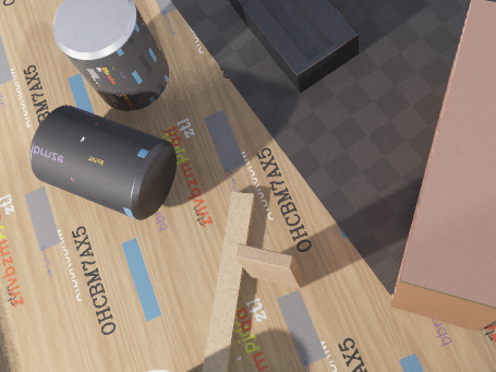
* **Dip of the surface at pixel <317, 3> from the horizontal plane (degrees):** 0
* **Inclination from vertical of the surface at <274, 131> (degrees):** 88
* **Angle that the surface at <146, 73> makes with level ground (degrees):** 90
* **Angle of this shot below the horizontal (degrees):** 69
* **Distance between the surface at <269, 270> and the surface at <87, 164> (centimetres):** 18
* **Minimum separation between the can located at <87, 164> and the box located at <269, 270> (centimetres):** 10
